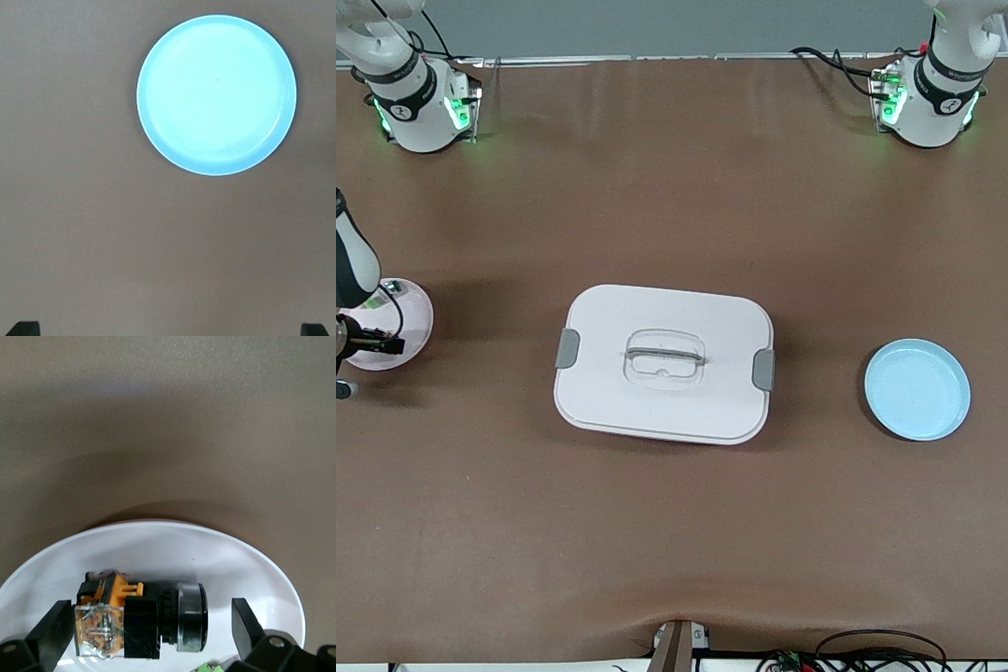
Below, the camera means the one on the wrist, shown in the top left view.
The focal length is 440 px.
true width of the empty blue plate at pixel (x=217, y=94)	18.7 cm.
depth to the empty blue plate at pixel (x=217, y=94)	52.3 cm.
